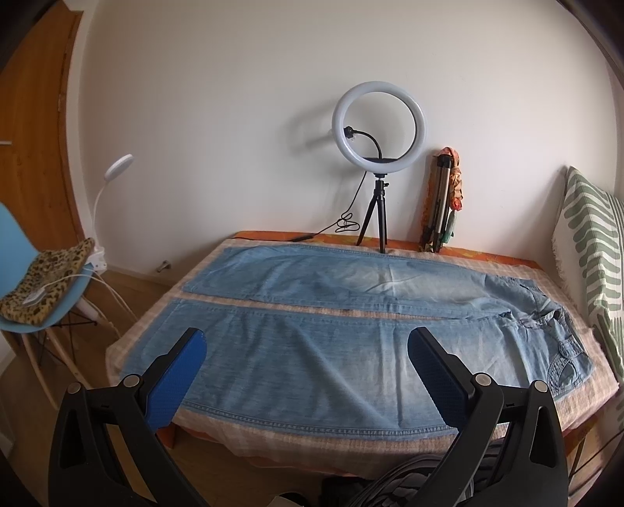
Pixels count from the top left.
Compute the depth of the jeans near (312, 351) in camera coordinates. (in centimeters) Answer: Somewhere near 38.1cm.
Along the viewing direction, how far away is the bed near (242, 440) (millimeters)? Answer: 271mm or so.
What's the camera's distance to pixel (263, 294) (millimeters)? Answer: 525mm.
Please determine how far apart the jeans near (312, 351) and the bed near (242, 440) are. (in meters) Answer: ~0.191m
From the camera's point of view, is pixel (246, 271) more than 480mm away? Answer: yes
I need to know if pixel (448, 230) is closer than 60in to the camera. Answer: yes
